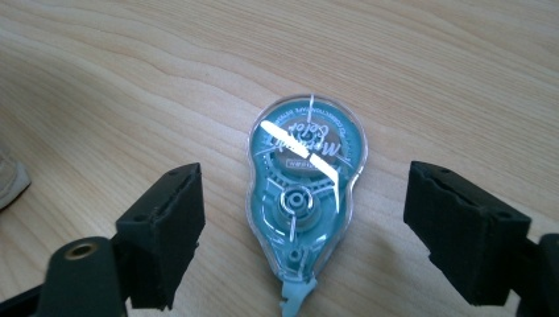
Operator: Tell me which of the surface at (108, 37) and the surface at (243, 227) is more distant from the lens.
Robot: the surface at (108, 37)
Operator: Between the surface at (102, 218) and the counter seen at (132, 79), how much farther out is the latter? Report lengths in m.
Robot: 0.042 m
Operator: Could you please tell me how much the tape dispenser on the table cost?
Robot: I'm sorry, but I can't tell its price from the photo.
Operator: Compare the depth of the surface at (476, 226) and the teal correction-tape dispenser seen at (303, 192). Which is farther?
Robot: the teal correction-tape dispenser seen at (303, 192)
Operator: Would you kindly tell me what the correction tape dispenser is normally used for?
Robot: It is normally used to cover writing mistakes on paper with a strip of tape.
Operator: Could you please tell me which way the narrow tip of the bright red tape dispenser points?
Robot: It's teal, not red; the tip points toward the bottom.
